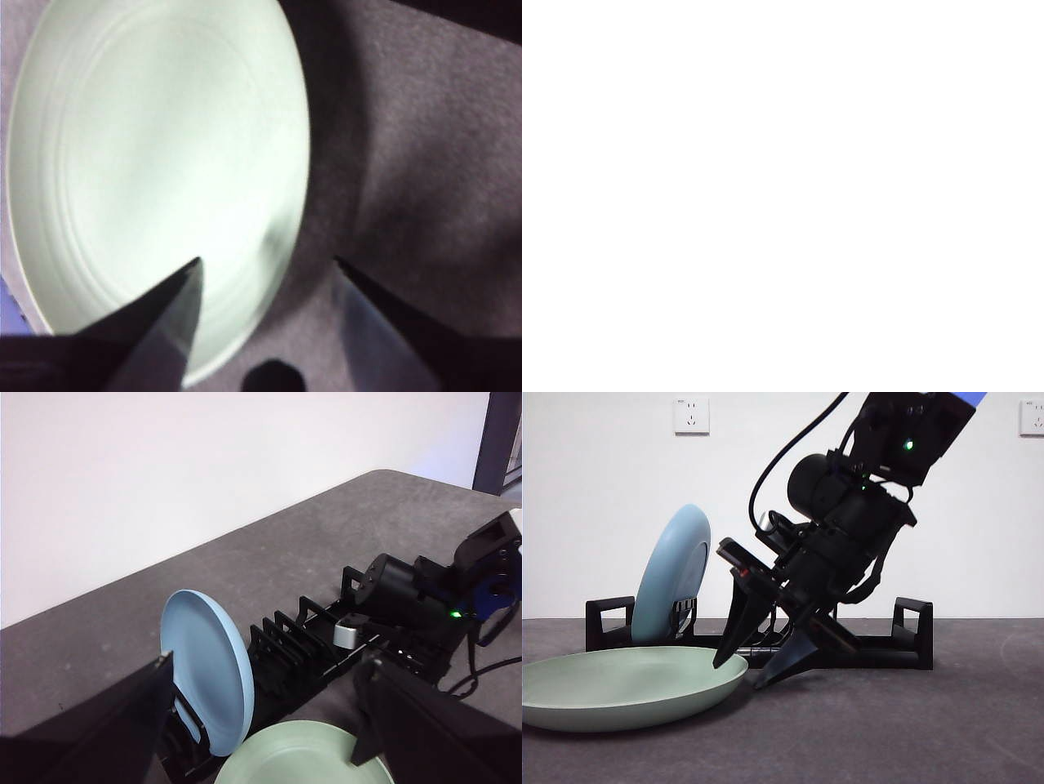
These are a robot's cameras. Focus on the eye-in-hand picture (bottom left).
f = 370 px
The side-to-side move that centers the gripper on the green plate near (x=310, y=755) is 5.1 cm right.
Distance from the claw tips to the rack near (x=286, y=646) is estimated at 39.9 cm.
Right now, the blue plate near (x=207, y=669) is 37.3 cm from the gripper tips.
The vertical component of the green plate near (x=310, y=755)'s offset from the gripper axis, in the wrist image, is 27.9 cm down.
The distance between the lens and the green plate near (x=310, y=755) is 45.3 cm.
